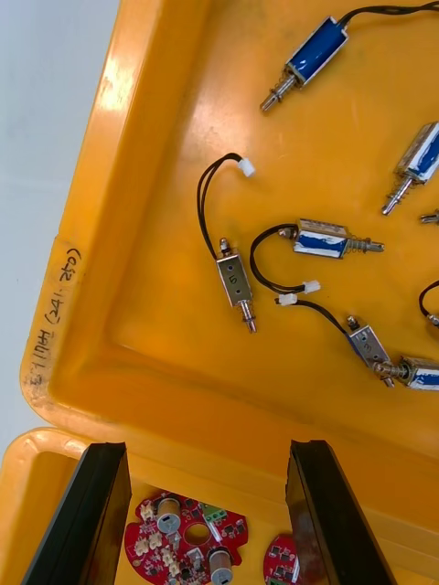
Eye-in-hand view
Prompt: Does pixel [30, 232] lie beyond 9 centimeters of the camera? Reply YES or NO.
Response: YES.

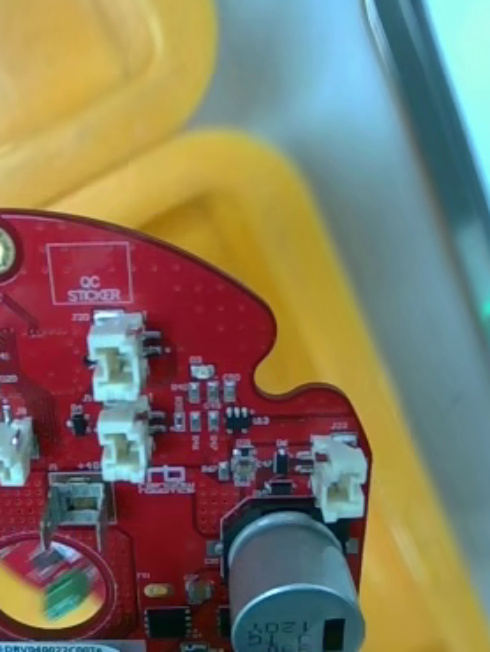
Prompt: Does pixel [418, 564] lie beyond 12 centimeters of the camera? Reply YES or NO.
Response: YES.

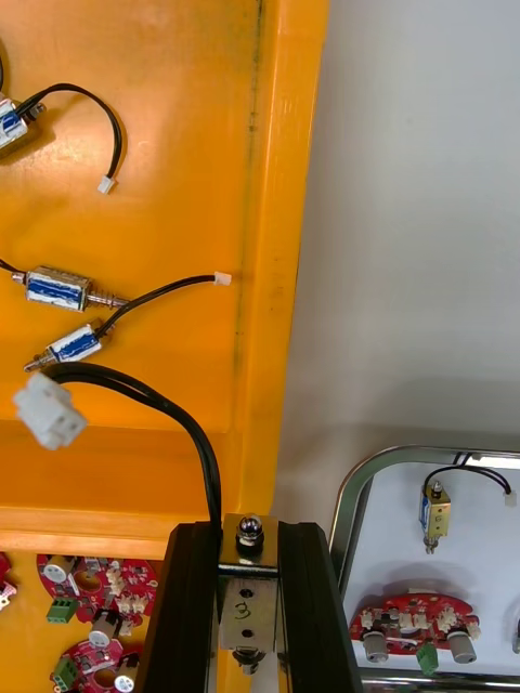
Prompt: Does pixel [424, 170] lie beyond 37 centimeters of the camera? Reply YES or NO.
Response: NO.

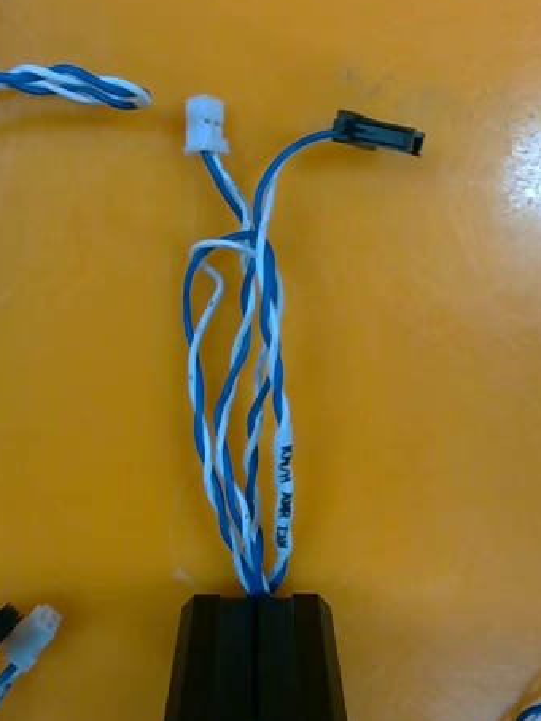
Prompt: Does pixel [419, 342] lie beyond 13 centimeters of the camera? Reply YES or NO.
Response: NO.

